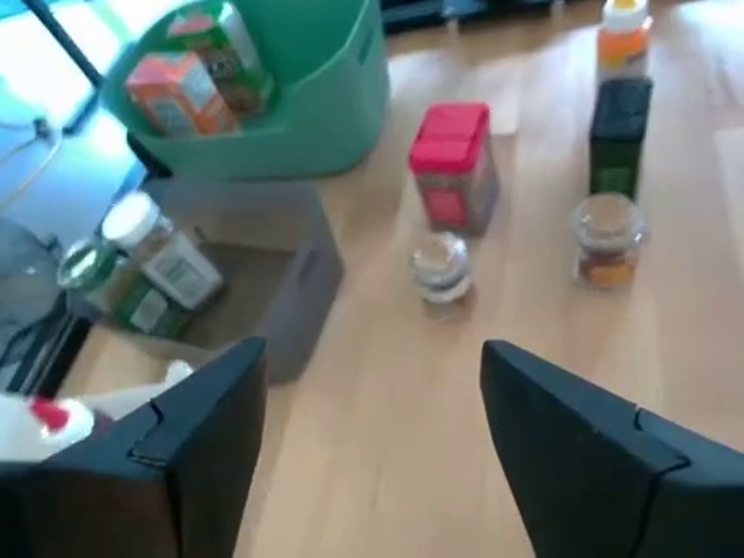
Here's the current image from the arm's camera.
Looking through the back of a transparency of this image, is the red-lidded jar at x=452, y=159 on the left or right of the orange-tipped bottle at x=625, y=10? right
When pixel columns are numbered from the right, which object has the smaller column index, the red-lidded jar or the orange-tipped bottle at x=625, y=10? the orange-tipped bottle
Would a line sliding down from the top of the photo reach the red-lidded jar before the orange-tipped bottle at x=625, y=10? no
